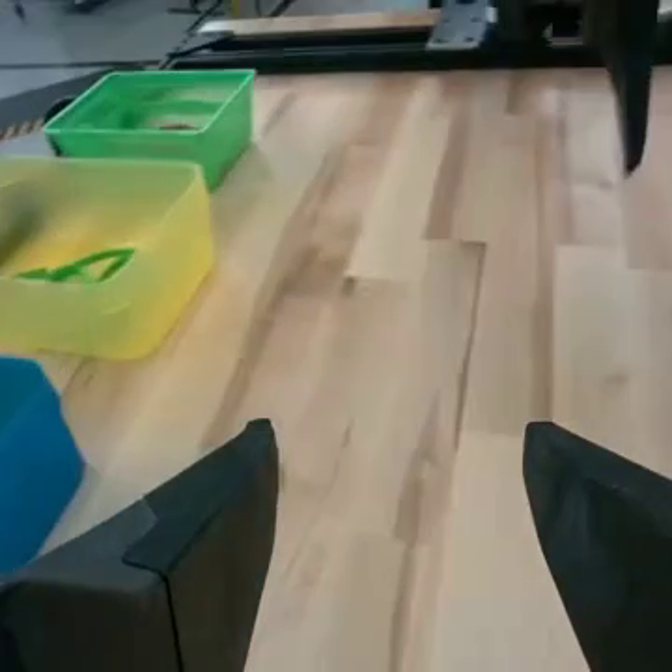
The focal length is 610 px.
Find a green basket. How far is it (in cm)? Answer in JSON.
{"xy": [150, 114], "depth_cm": 56.8}
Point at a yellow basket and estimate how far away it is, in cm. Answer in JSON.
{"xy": [34, 213], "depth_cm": 46.1}
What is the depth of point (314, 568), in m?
0.26
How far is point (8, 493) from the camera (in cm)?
25.6
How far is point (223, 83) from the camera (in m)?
0.53
